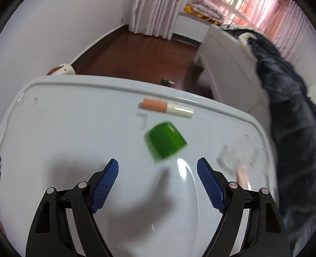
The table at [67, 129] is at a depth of 5.7 in.
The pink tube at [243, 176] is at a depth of 6.8 in.
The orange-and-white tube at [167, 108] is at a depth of 7.5 in.
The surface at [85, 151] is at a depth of 5.5 in.
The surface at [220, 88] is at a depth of 24.8 in.
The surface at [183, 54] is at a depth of 47.0 in.
